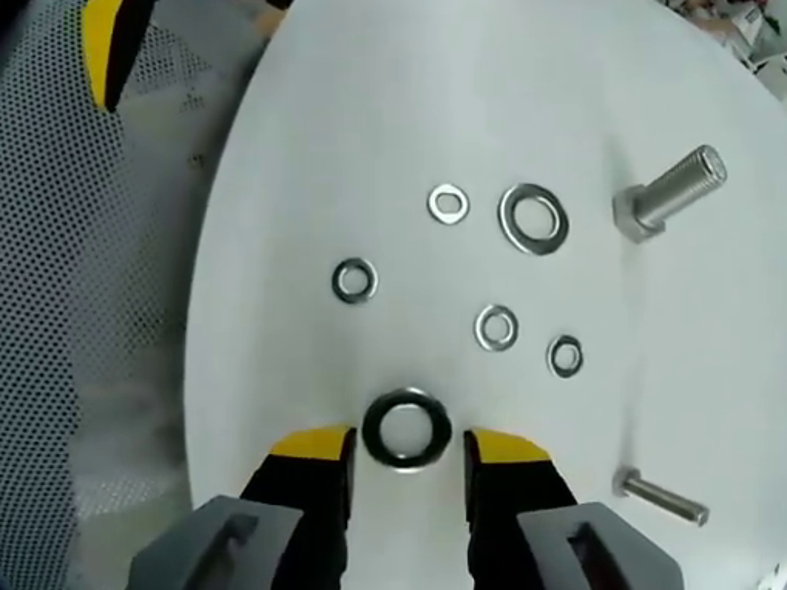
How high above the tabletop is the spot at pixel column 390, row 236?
Its height is 0.0 cm.
